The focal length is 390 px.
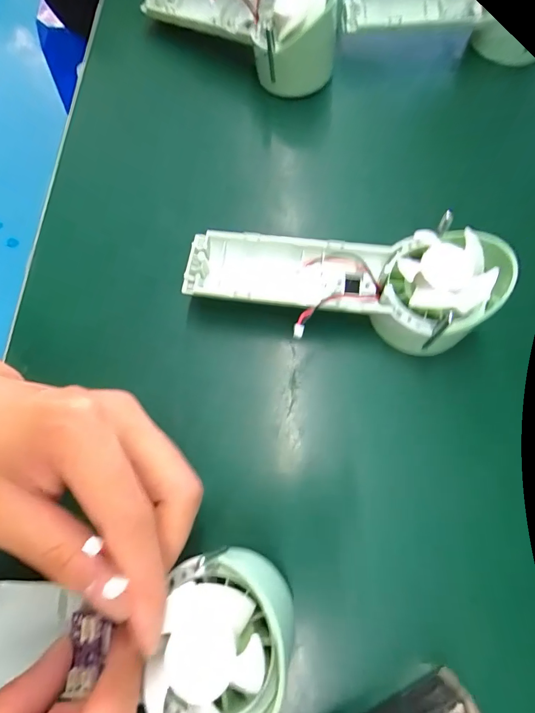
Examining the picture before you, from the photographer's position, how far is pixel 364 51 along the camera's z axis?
311 mm

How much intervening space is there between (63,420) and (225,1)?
37.6 centimetres

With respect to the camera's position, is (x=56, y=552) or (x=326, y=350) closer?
(x=56, y=552)

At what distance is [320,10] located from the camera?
10.50 inches

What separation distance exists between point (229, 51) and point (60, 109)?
2.029m

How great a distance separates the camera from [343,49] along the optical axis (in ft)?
1.022

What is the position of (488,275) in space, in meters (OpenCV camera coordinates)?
(0.113, -0.041, 0.197)

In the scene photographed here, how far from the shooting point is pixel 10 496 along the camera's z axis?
0.146 m

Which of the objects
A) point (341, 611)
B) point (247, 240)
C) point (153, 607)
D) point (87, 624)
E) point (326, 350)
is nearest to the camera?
point (153, 607)

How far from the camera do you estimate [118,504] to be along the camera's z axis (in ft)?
0.455

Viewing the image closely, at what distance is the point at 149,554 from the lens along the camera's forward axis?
0.454 ft

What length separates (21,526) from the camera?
0.472 ft

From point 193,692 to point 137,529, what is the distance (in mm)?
64

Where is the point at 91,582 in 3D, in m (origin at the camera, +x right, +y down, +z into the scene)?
(-0.064, 0.082, 0.140)

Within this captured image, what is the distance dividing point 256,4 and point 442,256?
0.837ft

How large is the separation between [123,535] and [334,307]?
0.488ft

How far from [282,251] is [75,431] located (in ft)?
0.500

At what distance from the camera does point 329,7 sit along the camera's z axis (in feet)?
0.880

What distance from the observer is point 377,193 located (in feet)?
1.574

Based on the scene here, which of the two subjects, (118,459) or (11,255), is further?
(11,255)

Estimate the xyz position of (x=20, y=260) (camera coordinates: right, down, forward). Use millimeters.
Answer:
(-1479, -572, 2310)

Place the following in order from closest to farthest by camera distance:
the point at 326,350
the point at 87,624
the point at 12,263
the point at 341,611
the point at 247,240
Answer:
the point at 87,624
the point at 247,240
the point at 326,350
the point at 341,611
the point at 12,263
